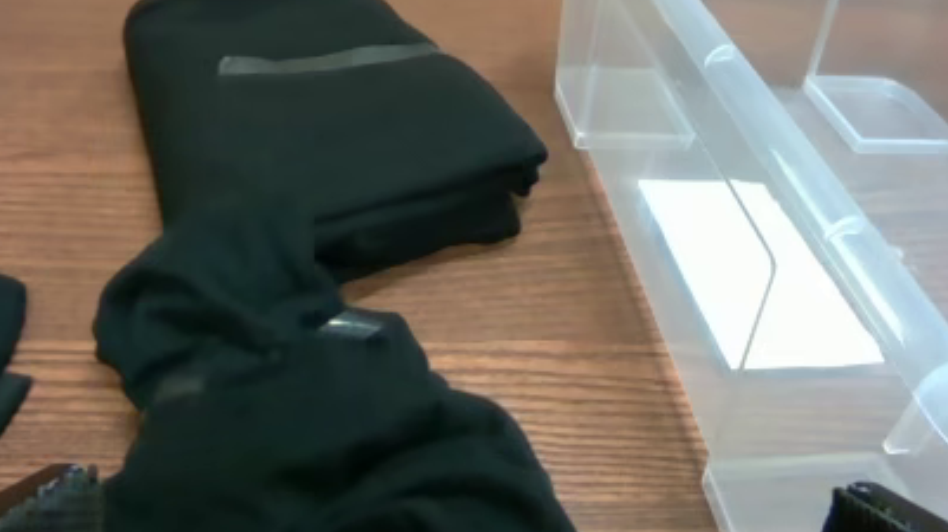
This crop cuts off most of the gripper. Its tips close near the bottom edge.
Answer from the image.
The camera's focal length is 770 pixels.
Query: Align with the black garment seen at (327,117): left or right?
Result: left
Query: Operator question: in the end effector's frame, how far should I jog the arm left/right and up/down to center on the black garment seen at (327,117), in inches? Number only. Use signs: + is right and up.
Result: -2.5, -1.1
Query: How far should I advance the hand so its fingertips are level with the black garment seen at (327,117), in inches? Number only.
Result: 10.1
